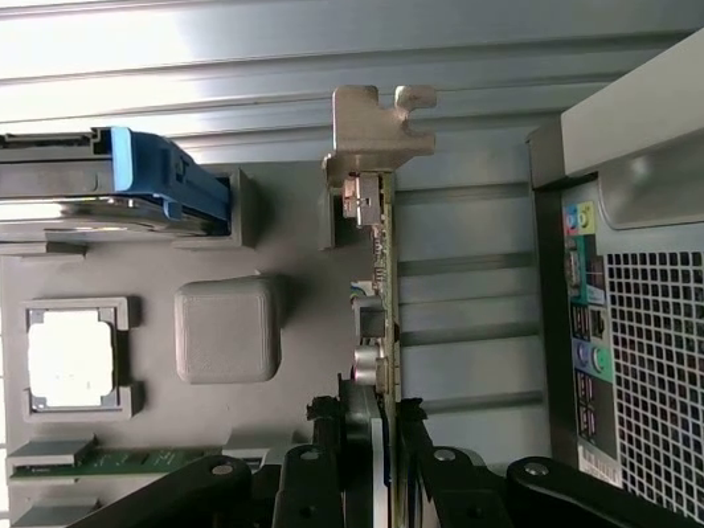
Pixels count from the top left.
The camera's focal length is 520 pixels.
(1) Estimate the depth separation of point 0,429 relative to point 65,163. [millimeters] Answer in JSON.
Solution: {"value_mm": 154}
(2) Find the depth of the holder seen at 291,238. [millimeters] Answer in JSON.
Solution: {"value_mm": 287}
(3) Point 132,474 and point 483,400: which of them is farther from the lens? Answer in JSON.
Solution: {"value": "point 483,400"}
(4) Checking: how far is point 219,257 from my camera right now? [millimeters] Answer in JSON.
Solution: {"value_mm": 286}
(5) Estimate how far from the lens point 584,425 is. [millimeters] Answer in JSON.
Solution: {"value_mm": 274}
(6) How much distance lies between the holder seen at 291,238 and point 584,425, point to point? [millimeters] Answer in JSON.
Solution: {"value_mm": 183}
